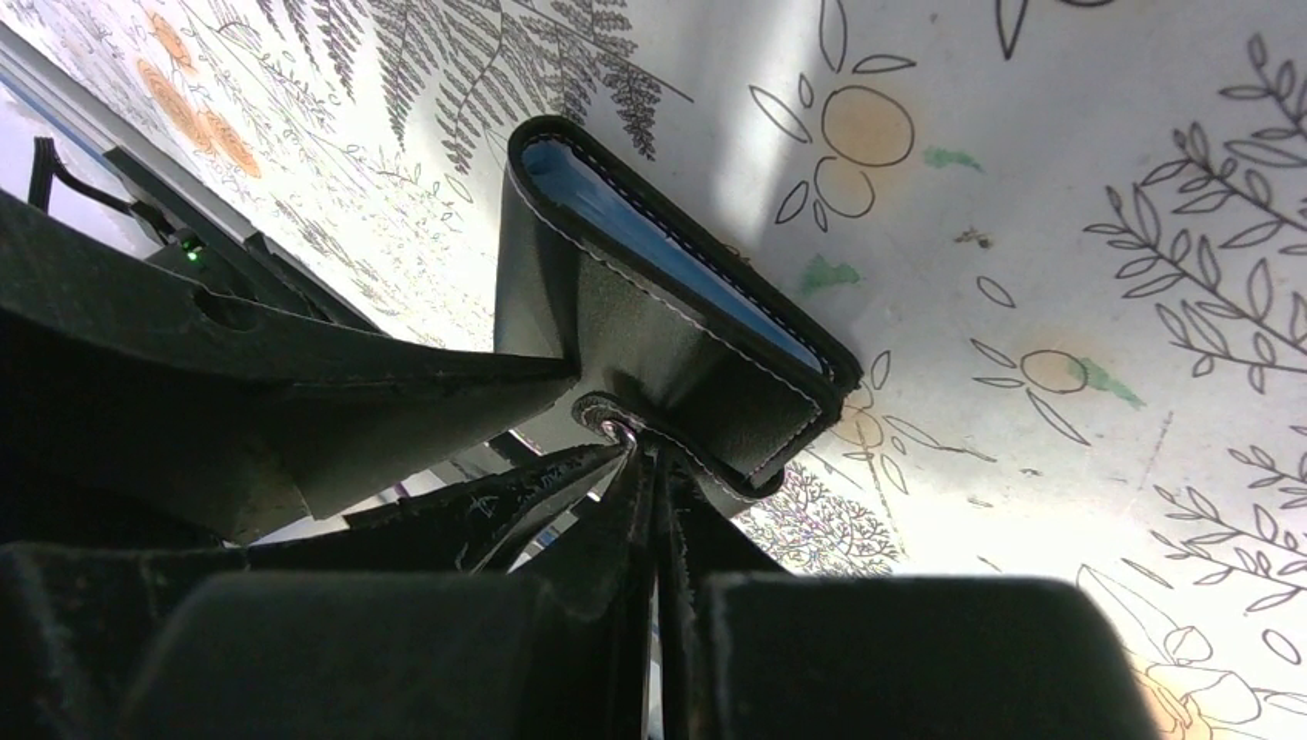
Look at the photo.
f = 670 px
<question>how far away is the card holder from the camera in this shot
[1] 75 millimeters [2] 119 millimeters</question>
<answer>[2]</answer>
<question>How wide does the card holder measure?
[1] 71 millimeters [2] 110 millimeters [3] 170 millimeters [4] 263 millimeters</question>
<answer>[1]</answer>
